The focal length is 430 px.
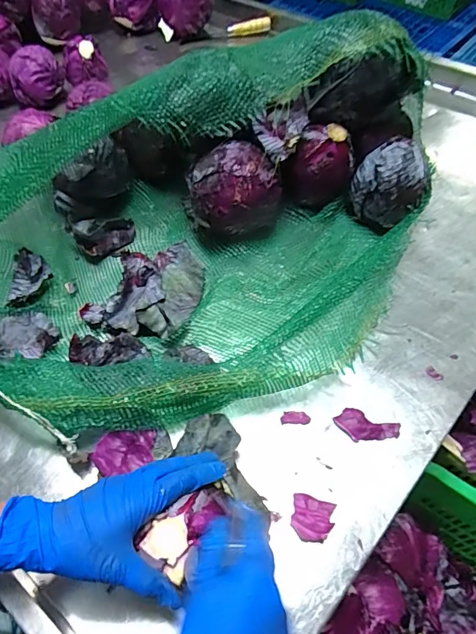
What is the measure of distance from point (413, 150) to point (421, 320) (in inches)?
9.15

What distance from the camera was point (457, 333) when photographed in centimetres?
59.5

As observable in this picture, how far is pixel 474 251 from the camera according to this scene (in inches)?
27.15

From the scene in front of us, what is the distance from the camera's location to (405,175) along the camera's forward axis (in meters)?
0.641

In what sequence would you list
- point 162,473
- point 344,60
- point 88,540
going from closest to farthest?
point 88,540
point 162,473
point 344,60

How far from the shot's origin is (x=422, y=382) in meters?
0.548

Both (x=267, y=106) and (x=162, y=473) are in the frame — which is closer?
(x=162, y=473)

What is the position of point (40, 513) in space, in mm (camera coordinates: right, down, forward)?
(-153, 153, 308)

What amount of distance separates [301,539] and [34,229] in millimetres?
566

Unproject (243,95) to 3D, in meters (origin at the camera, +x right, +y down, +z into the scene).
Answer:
(0.003, -0.284, 0.607)

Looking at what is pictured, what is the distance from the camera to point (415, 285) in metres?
0.643

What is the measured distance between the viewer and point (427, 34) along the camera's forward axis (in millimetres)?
2457

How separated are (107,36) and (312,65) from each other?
0.683 m

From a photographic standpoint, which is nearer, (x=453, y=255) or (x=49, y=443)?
(x=49, y=443)

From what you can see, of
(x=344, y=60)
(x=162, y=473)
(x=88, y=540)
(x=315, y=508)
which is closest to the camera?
(x=88, y=540)

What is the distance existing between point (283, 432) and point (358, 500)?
0.106 metres

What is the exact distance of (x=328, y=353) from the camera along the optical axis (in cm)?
56.3

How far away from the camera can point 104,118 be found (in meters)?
0.575

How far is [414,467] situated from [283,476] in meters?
0.144

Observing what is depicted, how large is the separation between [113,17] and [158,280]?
2.610ft

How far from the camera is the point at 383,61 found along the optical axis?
614 mm

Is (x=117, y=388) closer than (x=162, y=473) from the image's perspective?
No

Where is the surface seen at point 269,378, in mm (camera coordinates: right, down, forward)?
(35, 74, 508)
